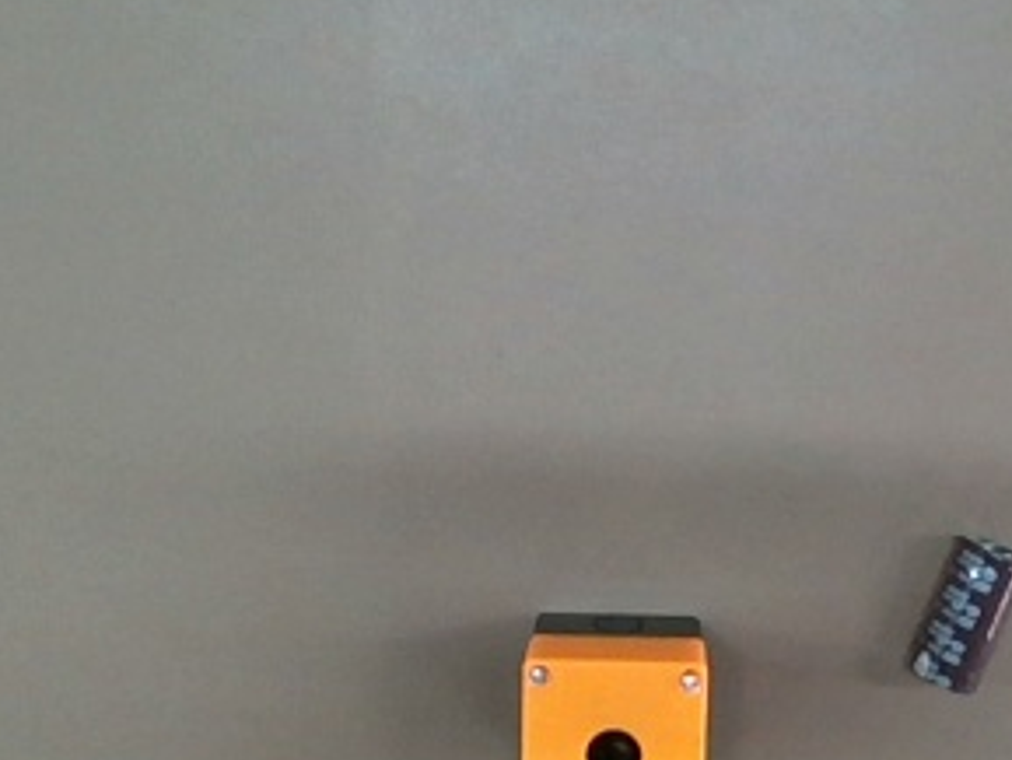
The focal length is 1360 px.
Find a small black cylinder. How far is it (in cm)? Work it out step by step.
Position in the image: (964, 614)
Endpoints: (934, 686), (996, 545)
Size in the image = √((996 - 934)² + (686 - 545)²) = 154 px
Real size ≈ 6.5 cm
Depth = focal length × real size / size in the image = 1360 × 6.5 / 154 = 57.4 cm
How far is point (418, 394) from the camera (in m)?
0.561
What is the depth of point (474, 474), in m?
0.569
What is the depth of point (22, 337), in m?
0.554
